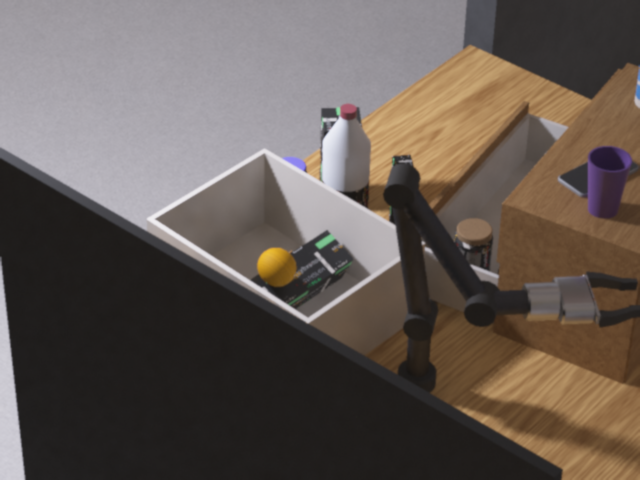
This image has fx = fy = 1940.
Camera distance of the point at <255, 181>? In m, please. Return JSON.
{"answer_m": 3.65}

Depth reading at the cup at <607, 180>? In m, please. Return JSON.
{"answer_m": 3.23}

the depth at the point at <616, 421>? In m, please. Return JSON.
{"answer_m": 3.33}

